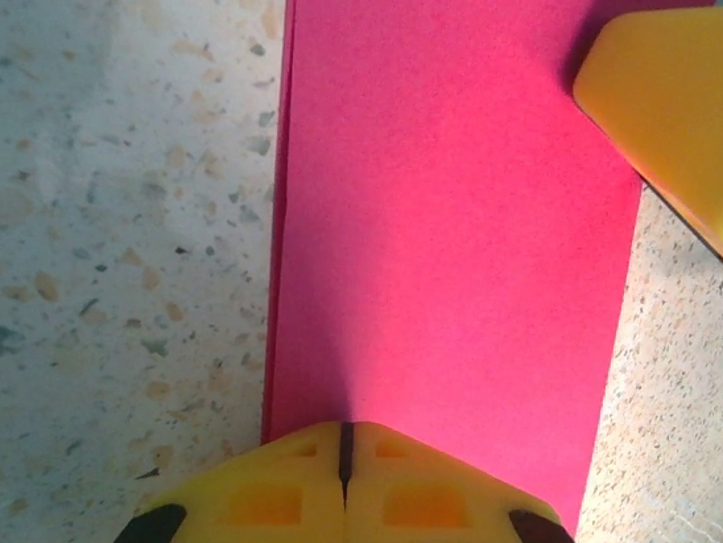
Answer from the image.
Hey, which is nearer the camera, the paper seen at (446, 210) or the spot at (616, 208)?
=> paper seen at (446, 210)
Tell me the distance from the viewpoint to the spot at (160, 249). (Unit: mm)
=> 62
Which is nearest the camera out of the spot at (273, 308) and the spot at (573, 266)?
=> spot at (273, 308)
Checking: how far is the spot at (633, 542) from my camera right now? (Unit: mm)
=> 237
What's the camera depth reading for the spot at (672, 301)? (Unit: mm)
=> 163
